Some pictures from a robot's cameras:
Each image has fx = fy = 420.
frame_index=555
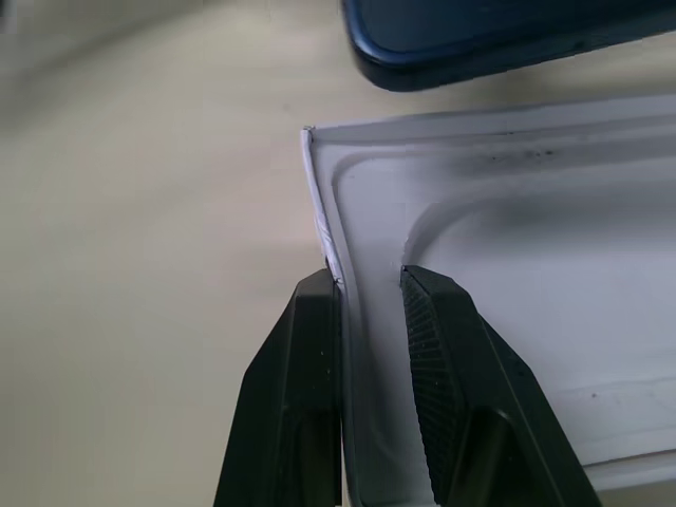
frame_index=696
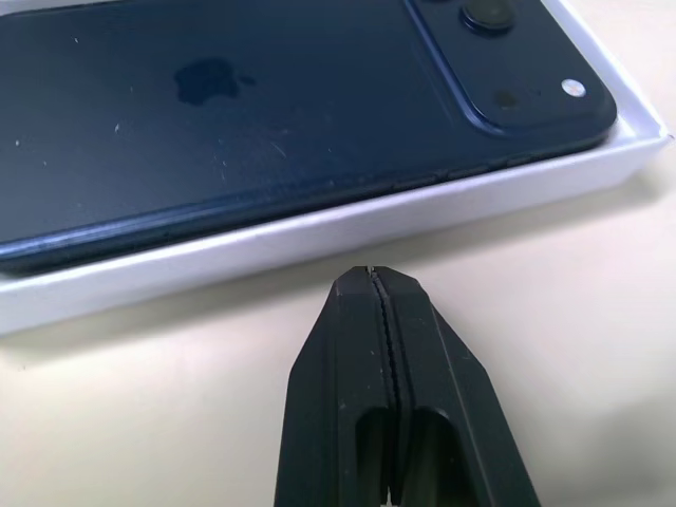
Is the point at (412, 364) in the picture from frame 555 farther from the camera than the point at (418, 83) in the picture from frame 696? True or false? false
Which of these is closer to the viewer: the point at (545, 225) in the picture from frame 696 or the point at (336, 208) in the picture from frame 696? the point at (336, 208) in the picture from frame 696
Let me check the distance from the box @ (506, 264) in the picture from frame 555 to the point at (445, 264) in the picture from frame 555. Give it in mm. around 16 mm
